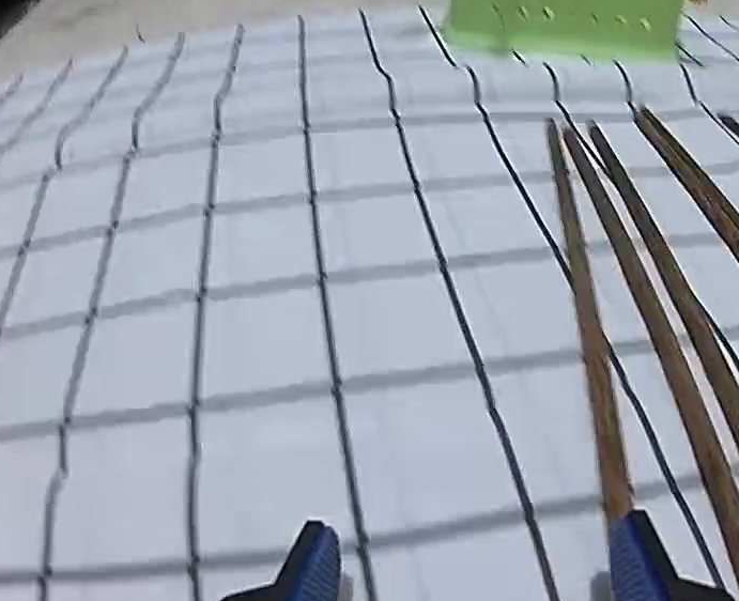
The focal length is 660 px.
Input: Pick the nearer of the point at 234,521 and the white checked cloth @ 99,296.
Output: the point at 234,521
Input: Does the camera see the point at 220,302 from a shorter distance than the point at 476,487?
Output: no
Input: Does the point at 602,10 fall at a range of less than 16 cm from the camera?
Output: no
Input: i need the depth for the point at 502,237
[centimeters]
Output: 22.4 cm
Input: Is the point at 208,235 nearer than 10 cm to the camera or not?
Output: no
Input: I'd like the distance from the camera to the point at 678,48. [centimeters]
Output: 37.1 cm
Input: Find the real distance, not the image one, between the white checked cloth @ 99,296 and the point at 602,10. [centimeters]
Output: 29.5 cm
